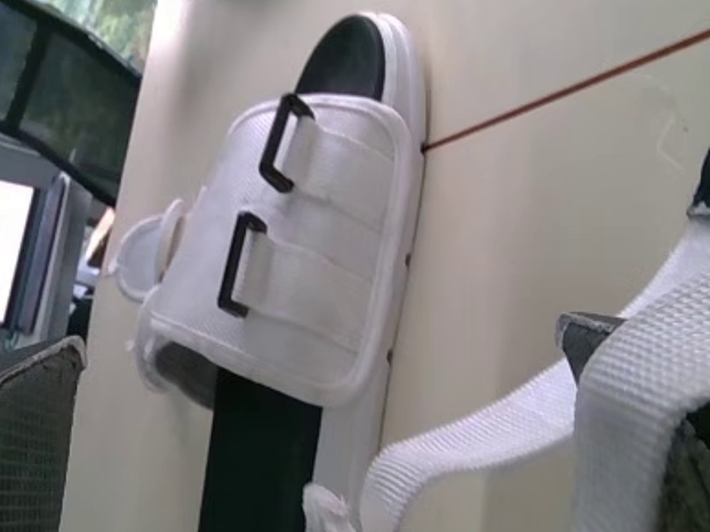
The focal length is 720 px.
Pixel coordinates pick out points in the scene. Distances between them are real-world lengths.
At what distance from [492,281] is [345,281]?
0.052 meters

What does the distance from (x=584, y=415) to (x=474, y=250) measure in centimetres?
13.2

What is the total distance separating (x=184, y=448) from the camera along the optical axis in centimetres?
37.2

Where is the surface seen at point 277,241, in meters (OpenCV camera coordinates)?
(-0.026, -0.008, 0.238)

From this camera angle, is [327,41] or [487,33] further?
[327,41]

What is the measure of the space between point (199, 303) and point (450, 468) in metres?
0.132

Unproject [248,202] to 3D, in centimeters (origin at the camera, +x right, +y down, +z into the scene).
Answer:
(-3.8, -2.2, 24.9)

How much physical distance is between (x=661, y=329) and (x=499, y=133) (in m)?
0.145

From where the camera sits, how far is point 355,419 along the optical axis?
0.228m

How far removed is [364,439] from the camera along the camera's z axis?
0.226 m

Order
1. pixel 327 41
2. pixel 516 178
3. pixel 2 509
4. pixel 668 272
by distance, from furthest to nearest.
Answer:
pixel 327 41
pixel 516 178
pixel 668 272
pixel 2 509

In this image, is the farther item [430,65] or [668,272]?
[430,65]

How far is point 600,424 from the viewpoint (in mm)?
78

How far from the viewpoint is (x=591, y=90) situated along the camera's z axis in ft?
0.613

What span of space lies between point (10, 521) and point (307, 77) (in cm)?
26.4

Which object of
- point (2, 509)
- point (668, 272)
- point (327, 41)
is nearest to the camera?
point (2, 509)

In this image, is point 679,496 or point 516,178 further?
point 516,178

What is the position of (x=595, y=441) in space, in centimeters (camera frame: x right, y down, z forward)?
(2.6, 1.9, 7.9)

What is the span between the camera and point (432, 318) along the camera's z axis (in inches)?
8.61

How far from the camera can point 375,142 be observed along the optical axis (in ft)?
0.792

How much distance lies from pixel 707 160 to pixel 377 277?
10.6 centimetres

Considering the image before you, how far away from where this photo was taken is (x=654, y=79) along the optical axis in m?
0.170

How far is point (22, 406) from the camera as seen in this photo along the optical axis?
2.98 inches
